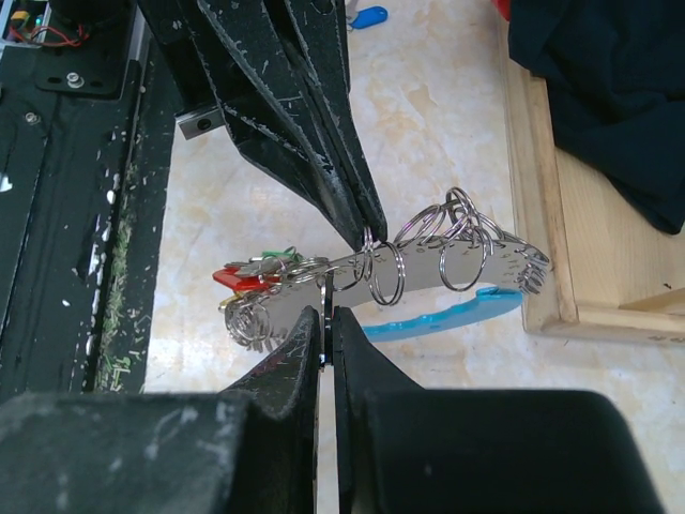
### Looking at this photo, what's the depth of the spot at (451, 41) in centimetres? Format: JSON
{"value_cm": 47.1}

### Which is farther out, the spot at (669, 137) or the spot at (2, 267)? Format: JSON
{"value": "spot at (669, 137)"}

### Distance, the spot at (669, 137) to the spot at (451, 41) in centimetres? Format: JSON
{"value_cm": 24.3}

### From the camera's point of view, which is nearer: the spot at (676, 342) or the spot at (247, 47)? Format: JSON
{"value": "spot at (247, 47)"}

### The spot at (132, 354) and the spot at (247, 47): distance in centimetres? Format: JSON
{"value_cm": 28.8}

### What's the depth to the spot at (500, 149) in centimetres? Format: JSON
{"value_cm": 43.5}

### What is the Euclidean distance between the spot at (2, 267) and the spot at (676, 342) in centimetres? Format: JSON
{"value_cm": 57.8}

